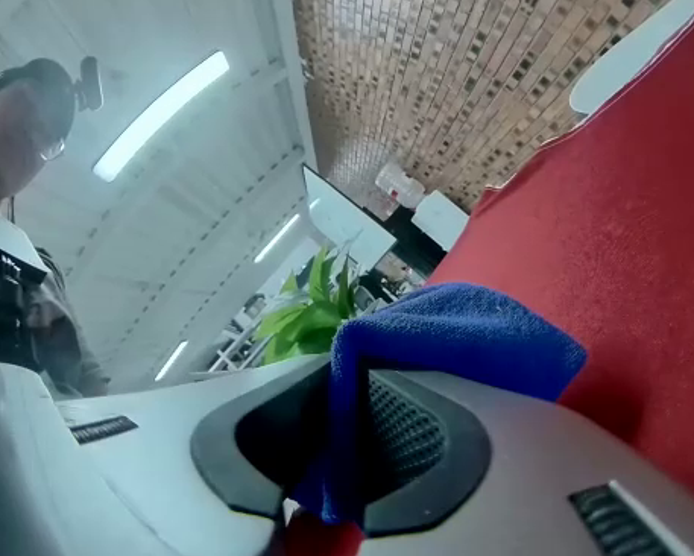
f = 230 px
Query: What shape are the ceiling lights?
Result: Long, narrow strips
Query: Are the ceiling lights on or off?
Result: The ceiling lights are on.
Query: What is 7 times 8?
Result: 56
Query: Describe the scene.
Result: A tilted, wide-angle view shows a gripper holding a blue cloth beside a large red surface. Behind it are a leafy green plant, a tiled or brick-patterned wall and a pale ceiling with bright strip lights. A person wearing a dark cap and glasses is partly visible at the left edge.
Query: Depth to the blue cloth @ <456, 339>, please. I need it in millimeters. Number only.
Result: 102
